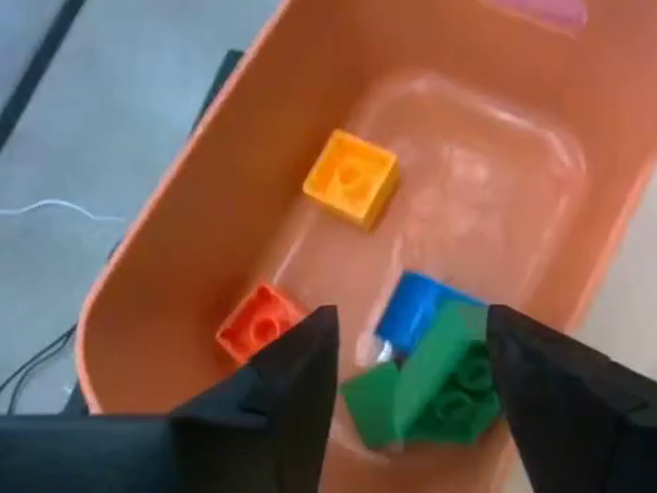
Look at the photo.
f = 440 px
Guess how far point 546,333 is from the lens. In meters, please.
0.083 m.
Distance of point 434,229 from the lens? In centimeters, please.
20.5 cm.
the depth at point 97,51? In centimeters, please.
139.0 cm.
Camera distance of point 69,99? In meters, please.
1.369 m.
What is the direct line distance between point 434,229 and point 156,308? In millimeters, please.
122 mm.
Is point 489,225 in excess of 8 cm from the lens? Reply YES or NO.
YES.
